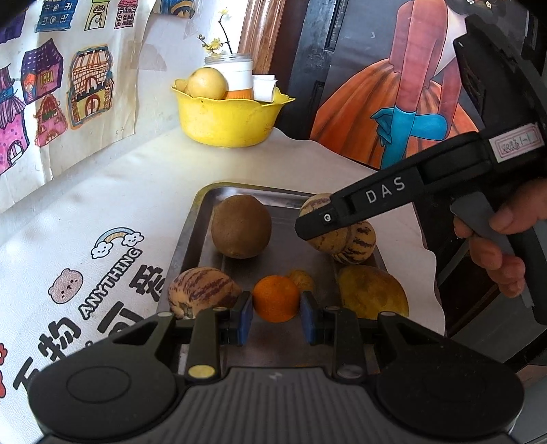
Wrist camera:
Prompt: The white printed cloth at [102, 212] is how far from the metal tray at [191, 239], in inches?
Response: The distance is about 5.0 in.

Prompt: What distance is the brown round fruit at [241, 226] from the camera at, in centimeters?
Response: Roughly 21.9 cm from the viewpoint.

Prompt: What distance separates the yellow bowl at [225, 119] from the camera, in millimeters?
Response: 351 mm or so.

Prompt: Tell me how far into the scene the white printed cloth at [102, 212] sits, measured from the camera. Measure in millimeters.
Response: I'd say 245 mm.

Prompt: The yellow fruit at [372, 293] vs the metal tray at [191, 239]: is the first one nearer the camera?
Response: yes

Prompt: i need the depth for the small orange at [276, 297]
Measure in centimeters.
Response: Roughly 14.8 cm.

